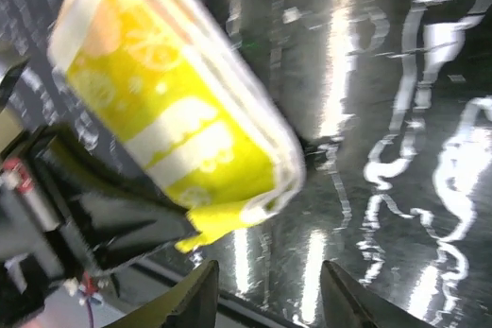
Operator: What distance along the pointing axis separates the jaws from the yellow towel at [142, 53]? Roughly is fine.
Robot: That'd be 17 cm.
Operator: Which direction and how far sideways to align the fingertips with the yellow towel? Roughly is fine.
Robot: Maybe 9 cm to the left.
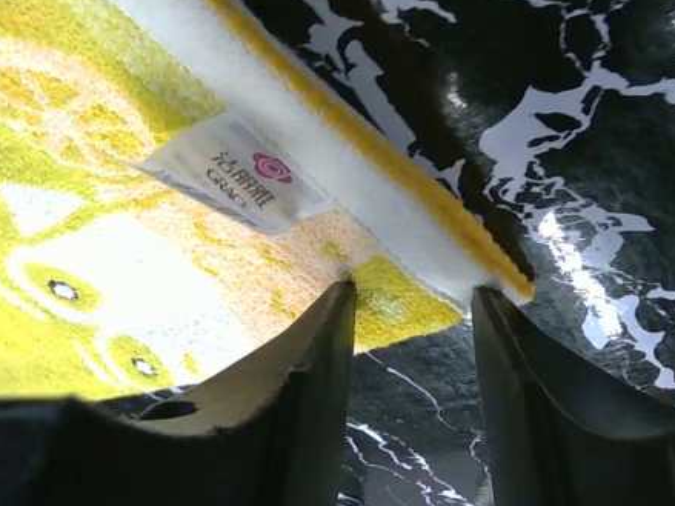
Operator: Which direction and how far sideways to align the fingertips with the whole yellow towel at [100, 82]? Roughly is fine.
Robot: Maybe 5 cm to the left.
